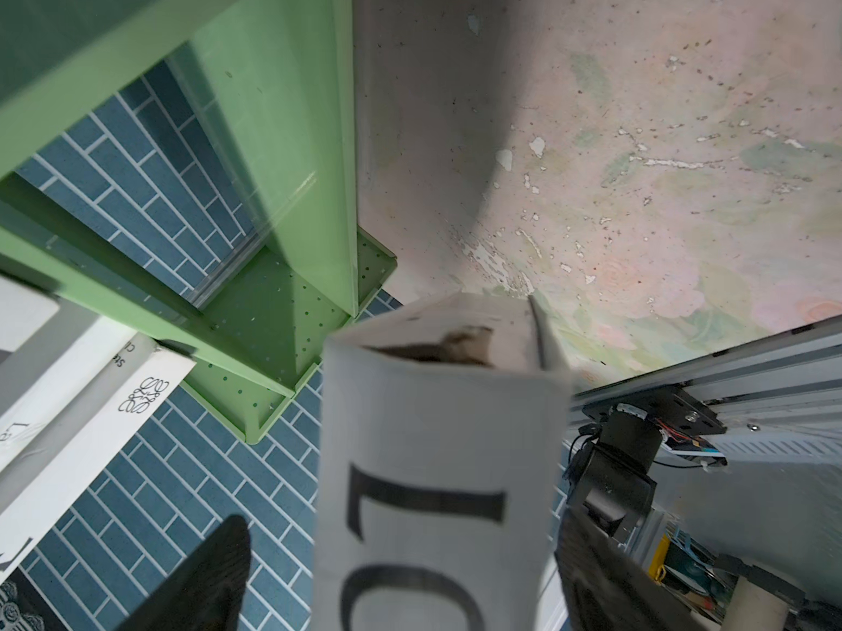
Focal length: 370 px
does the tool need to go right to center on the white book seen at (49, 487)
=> no
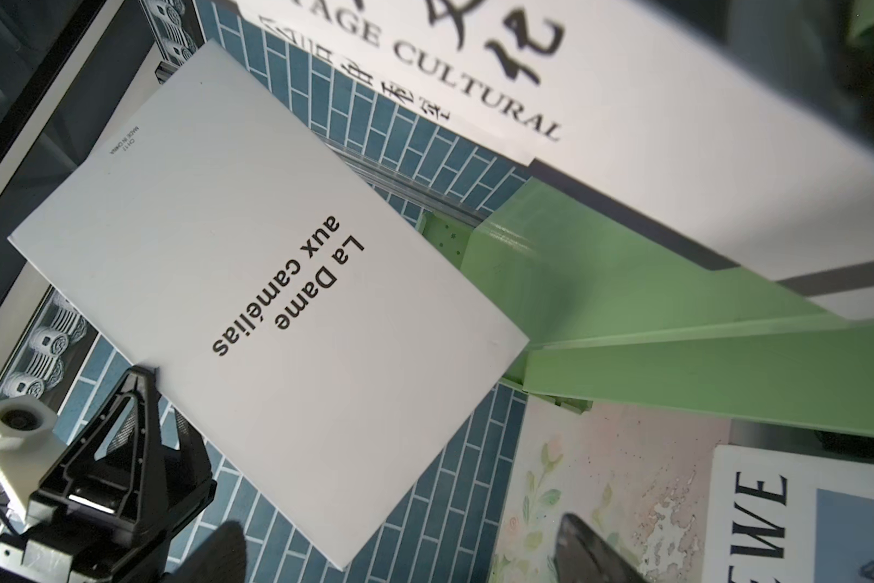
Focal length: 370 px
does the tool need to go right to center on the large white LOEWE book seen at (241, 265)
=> no
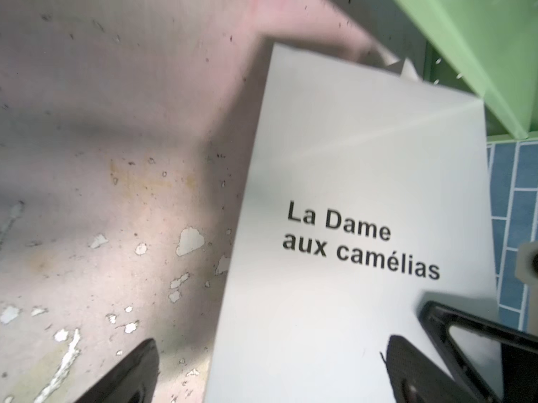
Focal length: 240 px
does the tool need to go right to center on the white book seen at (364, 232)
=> yes
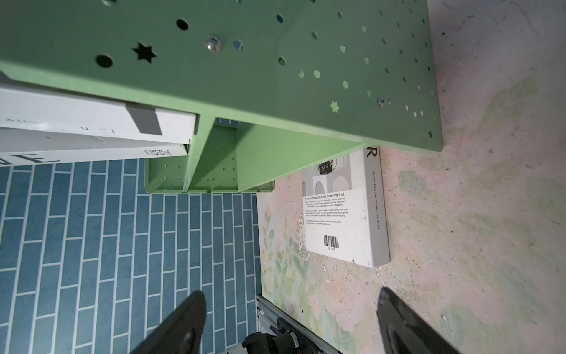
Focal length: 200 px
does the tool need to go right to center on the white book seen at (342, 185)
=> yes
